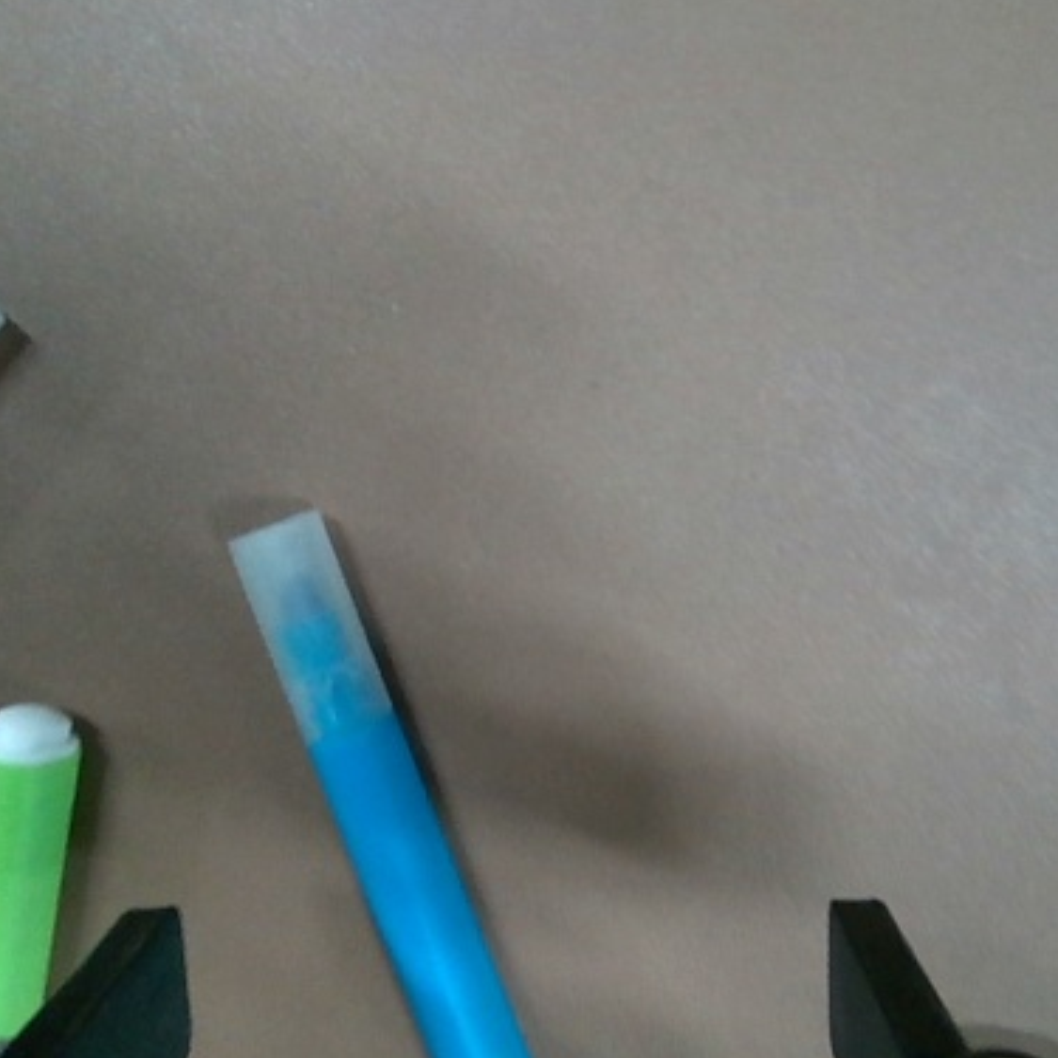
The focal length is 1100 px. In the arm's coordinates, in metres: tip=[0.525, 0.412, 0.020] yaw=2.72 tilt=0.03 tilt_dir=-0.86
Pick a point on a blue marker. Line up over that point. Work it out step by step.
Blue marker: pixel (399, 850)
Going straight down, the gripper lands at: (517, 868)
Error right in the image ≈ -0.019 m
Error up in the image ≈ 0.007 m
Image right, in the arm's axes = (cos(yaw), sin(yaw)) = (cos(2.72), sin(2.72)) = (-0.912, 0.409)
Image up, in the arm's axes = (-sin(yaw), cos(yaw)) = (-0.409, -0.912)
Move = error right × image right + error up × image up = -0.019 × (-0.912, 0.409) + 0.007 × (-0.409, -0.912) = (0.014, -0.014) m
New position = tip + move = (0.525, 0.412) + (0.014, -0.014) = (0.539, 0.398) m
Length of the move = √(0.014² + (-0.014)²) = 0.01980 m
Lined up before moving (within 0.02 m)? 0.01980 < 0.02, so yes
